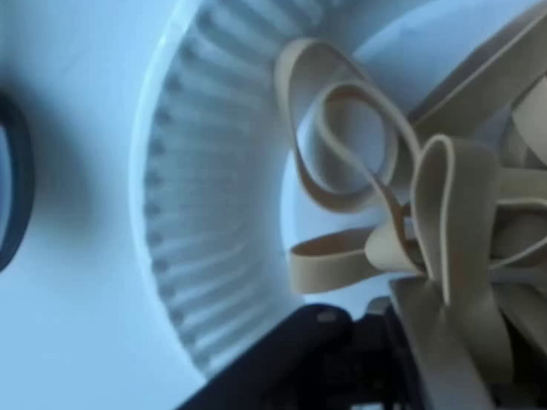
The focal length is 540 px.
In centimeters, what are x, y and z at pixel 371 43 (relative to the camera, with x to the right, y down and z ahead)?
(2.7, -4.5, 15.0)

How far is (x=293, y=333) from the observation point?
11.2 cm

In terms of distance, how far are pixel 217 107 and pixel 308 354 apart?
0.08m

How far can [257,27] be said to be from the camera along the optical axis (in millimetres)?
146

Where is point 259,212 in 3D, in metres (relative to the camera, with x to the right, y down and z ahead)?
(-0.004, 0.002, 0.171)

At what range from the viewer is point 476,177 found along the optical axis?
0.366 ft

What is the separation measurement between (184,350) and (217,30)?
100 mm

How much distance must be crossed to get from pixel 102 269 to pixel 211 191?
0.05 m

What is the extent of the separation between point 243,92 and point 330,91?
0.081 feet

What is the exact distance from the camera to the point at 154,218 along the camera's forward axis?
0.17 meters

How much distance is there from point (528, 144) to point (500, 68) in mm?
22

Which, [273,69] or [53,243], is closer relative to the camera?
[273,69]

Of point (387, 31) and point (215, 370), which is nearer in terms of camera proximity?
point (387, 31)

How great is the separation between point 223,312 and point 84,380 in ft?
0.20

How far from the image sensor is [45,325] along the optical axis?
0.20 m

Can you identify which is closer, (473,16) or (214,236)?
(473,16)

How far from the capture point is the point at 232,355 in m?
0.18

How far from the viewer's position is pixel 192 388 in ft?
0.67

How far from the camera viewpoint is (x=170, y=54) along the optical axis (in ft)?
0.48

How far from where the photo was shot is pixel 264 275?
18.0 cm

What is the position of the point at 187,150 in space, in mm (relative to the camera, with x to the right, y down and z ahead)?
(-24, -15, 159)
